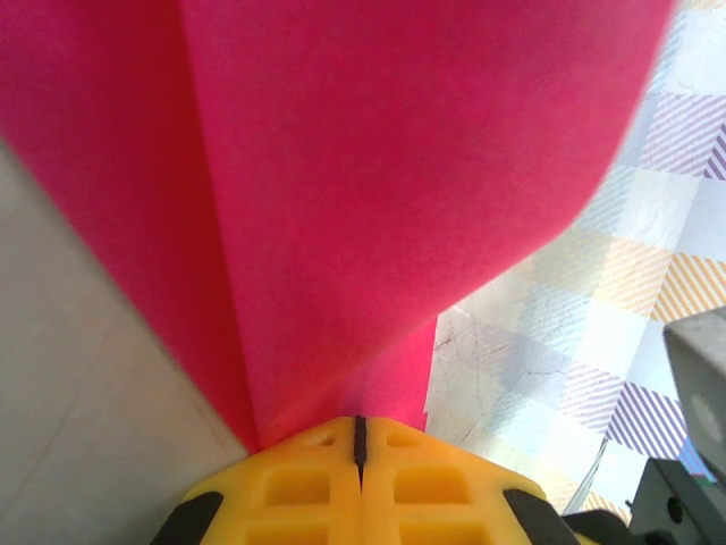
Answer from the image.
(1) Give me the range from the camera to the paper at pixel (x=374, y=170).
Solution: ~7.2 cm.
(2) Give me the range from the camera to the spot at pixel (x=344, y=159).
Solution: ~6.6 cm.
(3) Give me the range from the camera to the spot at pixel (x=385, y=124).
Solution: ~7.0 cm.
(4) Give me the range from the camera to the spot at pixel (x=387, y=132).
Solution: ~7.1 cm.
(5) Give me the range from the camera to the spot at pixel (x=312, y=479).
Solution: ~7.2 cm.
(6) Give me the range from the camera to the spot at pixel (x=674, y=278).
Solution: ~50.3 cm.
